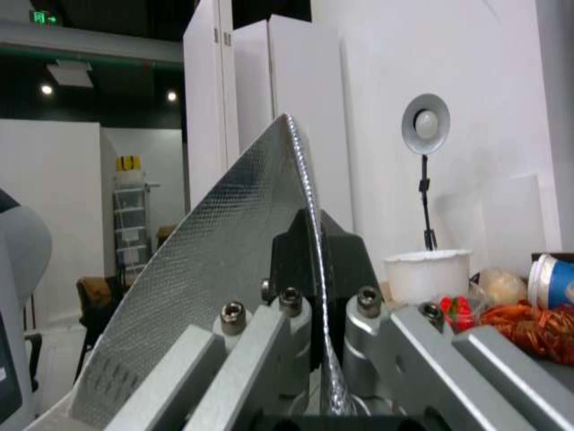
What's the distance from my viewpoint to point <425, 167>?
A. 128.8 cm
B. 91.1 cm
B.

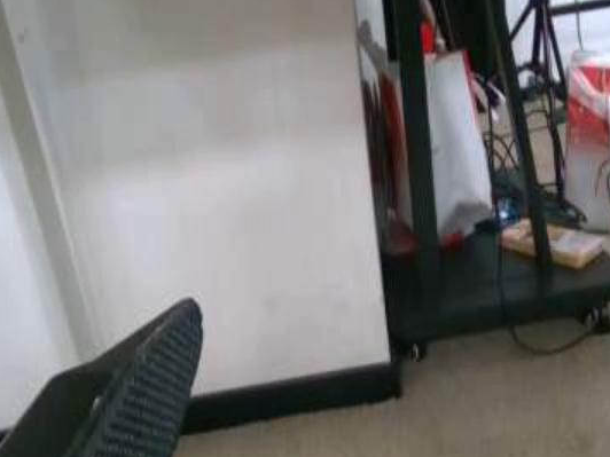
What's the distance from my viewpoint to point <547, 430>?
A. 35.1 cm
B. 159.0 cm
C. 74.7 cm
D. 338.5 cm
C.

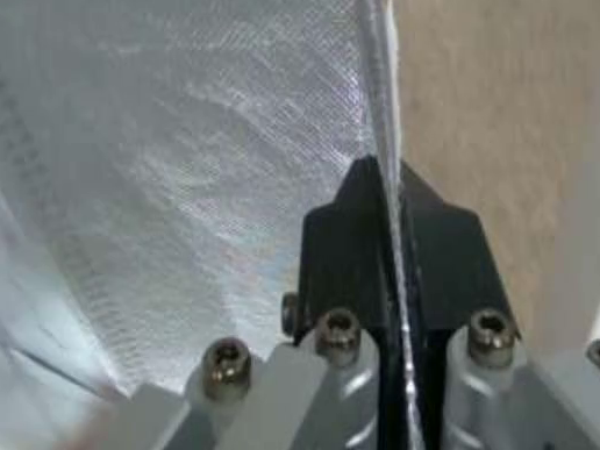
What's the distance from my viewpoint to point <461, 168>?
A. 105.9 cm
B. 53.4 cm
B.

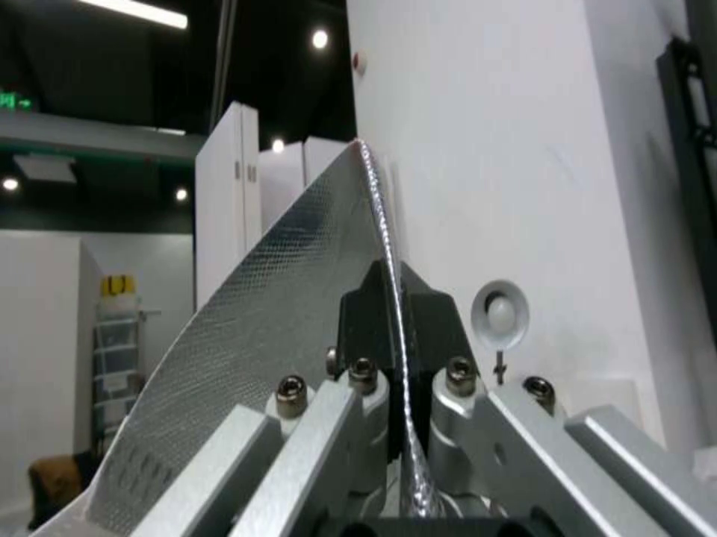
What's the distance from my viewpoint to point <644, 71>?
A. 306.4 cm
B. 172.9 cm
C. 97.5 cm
C.

